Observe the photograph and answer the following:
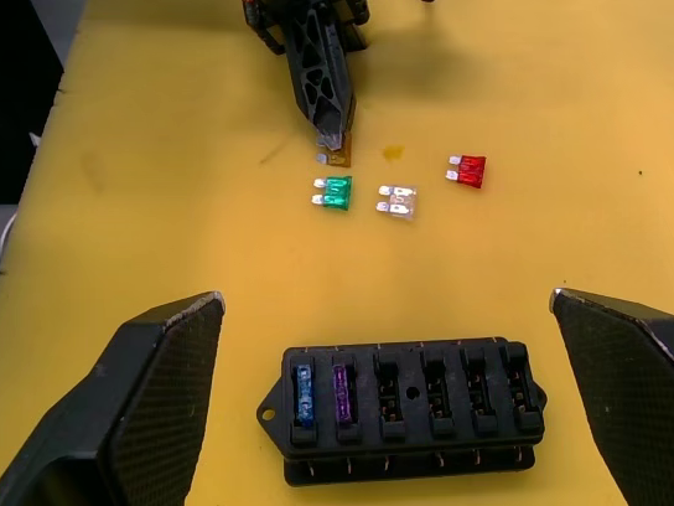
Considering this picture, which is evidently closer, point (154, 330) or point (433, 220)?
point (154, 330)

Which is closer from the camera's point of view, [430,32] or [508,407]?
[508,407]

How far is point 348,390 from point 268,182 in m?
0.12

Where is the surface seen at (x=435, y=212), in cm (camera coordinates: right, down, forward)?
(4.8, -1.9, 23.7)

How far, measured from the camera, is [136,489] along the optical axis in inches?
2.46

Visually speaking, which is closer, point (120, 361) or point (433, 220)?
point (120, 361)

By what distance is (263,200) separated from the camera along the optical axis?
23.4cm

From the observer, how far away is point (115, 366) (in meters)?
0.07

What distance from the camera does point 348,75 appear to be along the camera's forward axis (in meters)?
0.25

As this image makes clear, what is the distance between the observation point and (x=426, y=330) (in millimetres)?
208

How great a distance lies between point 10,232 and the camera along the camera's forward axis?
22.1cm

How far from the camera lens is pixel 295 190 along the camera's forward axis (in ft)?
0.78

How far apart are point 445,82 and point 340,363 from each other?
187 mm

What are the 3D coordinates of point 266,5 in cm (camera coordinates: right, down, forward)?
(-3.6, -12.6, 24.8)

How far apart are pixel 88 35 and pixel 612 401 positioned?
1.043 ft

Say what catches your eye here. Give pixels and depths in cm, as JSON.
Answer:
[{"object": "fuse box", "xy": [407, 402], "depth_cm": 16.7}]

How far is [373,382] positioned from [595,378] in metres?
0.09

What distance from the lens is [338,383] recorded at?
0.17m
